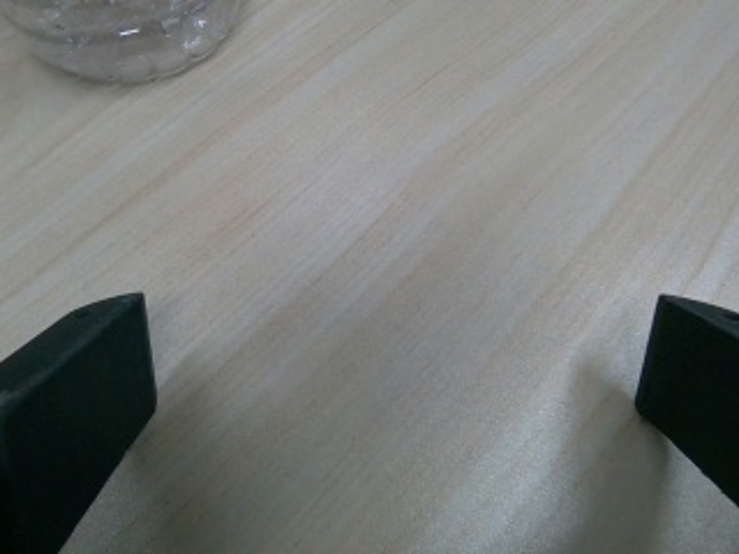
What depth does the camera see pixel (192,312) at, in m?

It's roughly 0.104 metres from the lens.

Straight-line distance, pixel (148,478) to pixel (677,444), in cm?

approx 9.0 centimetres

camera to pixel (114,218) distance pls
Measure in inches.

I'd say 4.5 inches.

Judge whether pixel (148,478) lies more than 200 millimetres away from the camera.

no

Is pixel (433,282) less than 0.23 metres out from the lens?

yes

